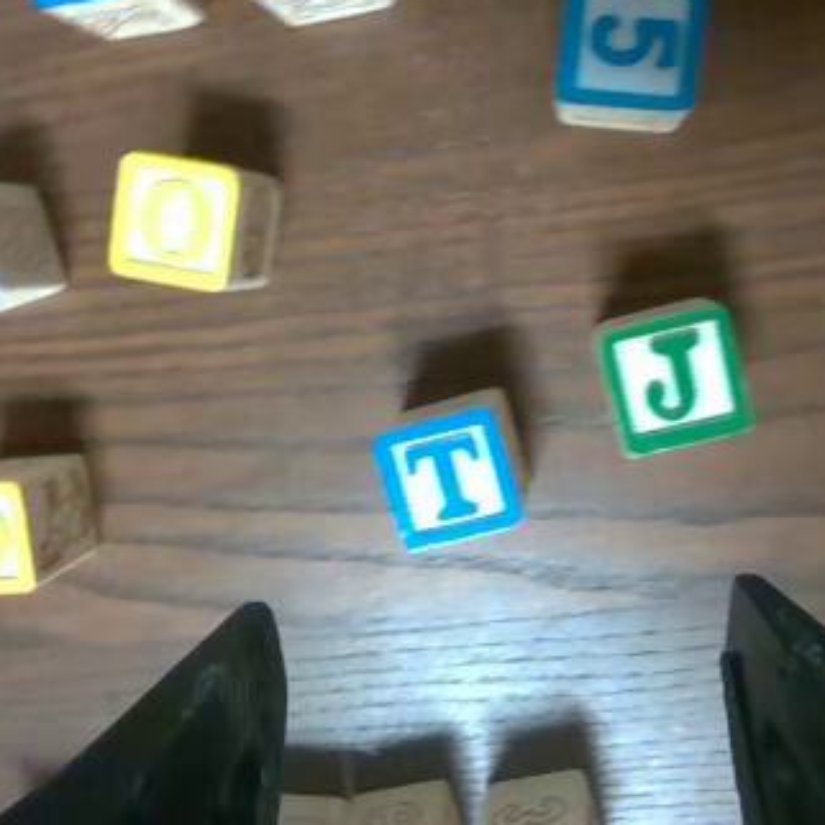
### Where's the yellow cube at pixel <196, 208> relative to you, gripper frame, all three ways, in millimeters?
69 mm left, 22 mm up, 123 mm forward

### how far left-right is the small wooden cube at pixel <8, 518> relative to the hand
(in millimeters)
123 mm left

